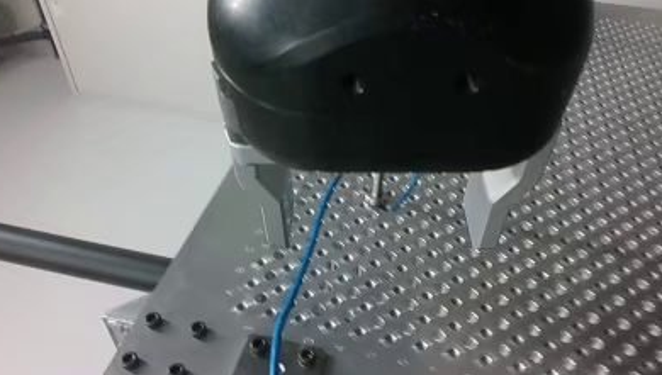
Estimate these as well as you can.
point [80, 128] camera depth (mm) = 1670
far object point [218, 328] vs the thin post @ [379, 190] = thin post @ [379, 190]
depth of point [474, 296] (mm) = 361
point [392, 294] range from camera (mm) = 357
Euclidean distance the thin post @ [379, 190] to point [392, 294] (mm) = 97
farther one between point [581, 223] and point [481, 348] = point [581, 223]
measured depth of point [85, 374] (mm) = 1082
